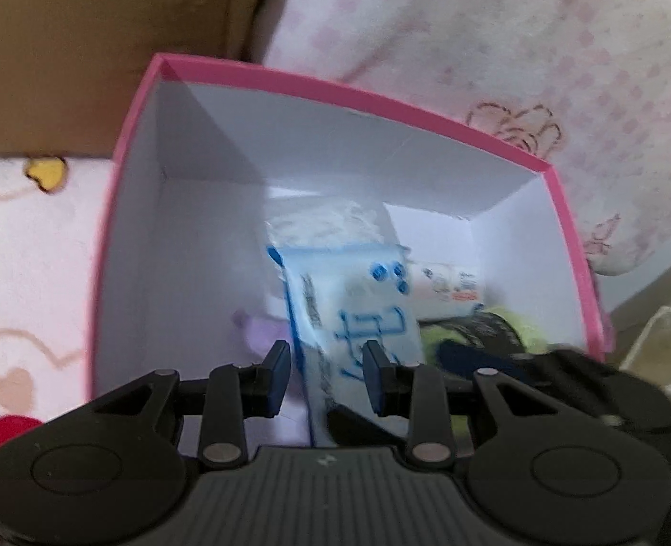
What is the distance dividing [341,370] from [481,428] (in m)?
0.101

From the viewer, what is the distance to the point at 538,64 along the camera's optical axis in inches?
6.99

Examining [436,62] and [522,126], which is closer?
[436,62]

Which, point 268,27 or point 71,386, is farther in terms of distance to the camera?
point 268,27

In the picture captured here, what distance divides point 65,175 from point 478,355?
0.283 meters

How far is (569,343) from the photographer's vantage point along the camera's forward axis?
21.4 cm

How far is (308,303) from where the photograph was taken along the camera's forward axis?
177 millimetres

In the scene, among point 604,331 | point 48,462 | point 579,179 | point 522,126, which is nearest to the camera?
point 48,462

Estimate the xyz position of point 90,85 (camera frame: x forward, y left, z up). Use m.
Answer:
(0.142, 0.136, 0.104)

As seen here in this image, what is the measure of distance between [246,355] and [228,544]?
0.172m

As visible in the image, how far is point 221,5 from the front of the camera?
141 millimetres

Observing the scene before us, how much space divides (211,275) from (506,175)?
0.744 ft

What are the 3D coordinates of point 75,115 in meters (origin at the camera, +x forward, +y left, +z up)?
(0.158, 0.157, 0.095)

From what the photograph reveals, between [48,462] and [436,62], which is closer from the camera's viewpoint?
[48,462]

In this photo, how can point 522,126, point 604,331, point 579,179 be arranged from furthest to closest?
point 604,331 > point 579,179 > point 522,126

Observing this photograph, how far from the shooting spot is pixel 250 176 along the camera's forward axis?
233mm

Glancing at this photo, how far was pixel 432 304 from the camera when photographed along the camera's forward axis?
0.246m

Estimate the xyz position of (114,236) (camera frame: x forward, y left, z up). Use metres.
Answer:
(0.111, 0.080, 0.013)

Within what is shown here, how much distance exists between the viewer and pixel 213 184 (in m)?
0.231

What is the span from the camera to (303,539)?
4.1 centimetres

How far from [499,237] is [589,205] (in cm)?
12.1

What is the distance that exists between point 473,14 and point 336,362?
206 millimetres

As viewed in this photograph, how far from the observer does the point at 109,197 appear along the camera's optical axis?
10.4 centimetres
